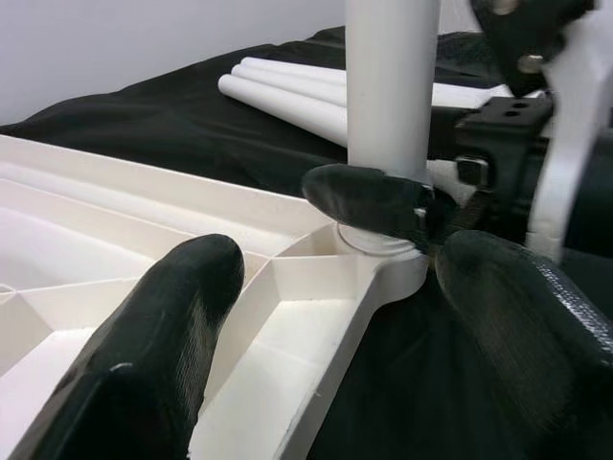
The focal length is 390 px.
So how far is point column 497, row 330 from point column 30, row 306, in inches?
approximately 8.1 inches

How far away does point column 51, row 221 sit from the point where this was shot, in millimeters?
approximately 278 millimeters

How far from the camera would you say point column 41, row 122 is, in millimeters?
approximately 453 millimeters

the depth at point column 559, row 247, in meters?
approximately 0.126 meters

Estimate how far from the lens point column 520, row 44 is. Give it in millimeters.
approximately 112 millimeters

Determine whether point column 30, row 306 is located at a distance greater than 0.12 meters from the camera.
yes

